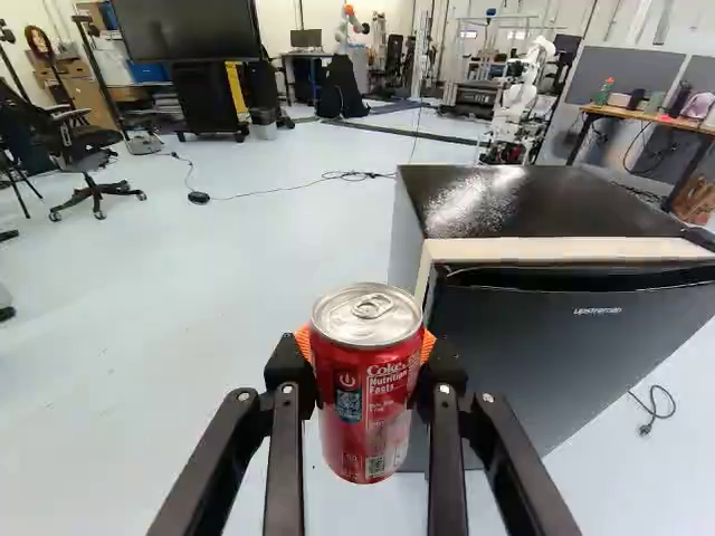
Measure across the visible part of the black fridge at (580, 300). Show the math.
Real span: about 54.5 cm
Endpoints: (469, 168), (644, 376)
Span in the image = sqrt((644 - 469)^2 + (376 - 168)^2) = 272 px
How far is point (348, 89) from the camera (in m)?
5.040
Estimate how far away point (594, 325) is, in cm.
39.6
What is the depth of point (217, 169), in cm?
290.2
